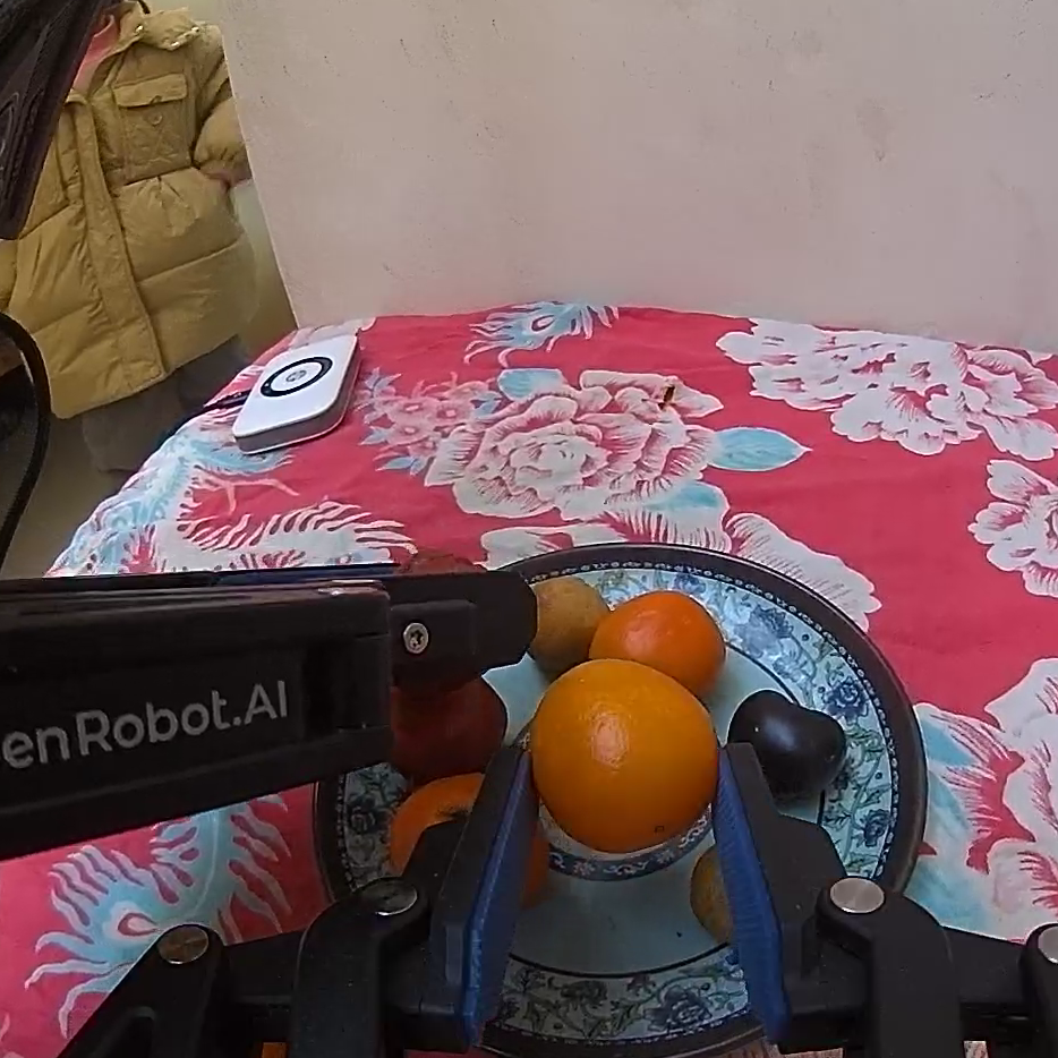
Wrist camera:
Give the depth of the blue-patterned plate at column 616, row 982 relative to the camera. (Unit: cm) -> 12.9
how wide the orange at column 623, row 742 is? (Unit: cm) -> 3.0
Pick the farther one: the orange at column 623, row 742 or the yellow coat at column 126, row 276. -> yellow coat
